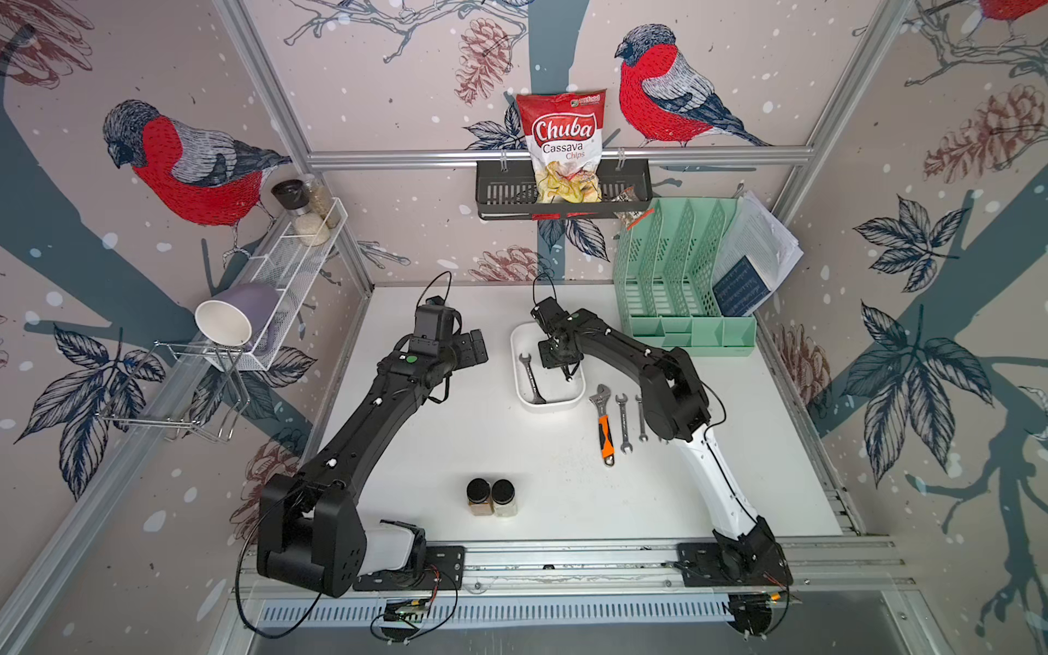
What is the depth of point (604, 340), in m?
0.73
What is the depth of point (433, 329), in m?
0.64
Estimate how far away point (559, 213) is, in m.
0.93
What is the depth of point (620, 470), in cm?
87.2
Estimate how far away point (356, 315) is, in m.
1.23
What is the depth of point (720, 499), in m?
0.65
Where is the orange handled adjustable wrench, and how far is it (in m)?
(604, 427), 0.923 m
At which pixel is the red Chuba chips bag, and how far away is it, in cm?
(566, 160), 85.9 cm
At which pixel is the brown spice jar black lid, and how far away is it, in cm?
(478, 490), 75.0 cm
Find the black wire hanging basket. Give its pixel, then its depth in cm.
(505, 189), 96.4 cm
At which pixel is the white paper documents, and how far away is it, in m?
(754, 231), 1.005 m
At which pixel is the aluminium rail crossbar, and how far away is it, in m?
(743, 156), 0.951 m
